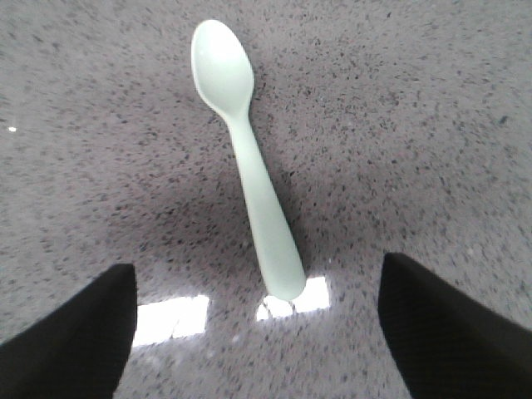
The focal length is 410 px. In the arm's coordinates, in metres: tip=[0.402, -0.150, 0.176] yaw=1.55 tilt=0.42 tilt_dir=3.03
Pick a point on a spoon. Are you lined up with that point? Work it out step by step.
Spoon: pixel (222, 72)
Where the gripper would land: (245, 243)
Error right in the image ~ -0.014 m
Error up in the image ~ 0.095 m
Image right, in the arm's axes = (cos(yaw), sin(yaw)) = (cos(1.55), sin(1.55)) = (0.021, 1.000)
Image up, in the arm's axes = (-sin(yaw), cos(yaw)) = (-1.000, 0.021)
Move = error right * image right + error up * image up = -0.014 * (0.021, 1.000) + 0.095 * (-1.000, 0.021) = (-0.095, -0.012) m
Goal = tip + move = (0.402, -0.150) + (-0.095, -0.012) = (0.307, -0.162) m
Distance to move = sqrt((-0.095)**2 + (-0.012)**2) = 0.096 m
Lined up (within 0.02 m)? 0.096 >= 0.02, so no
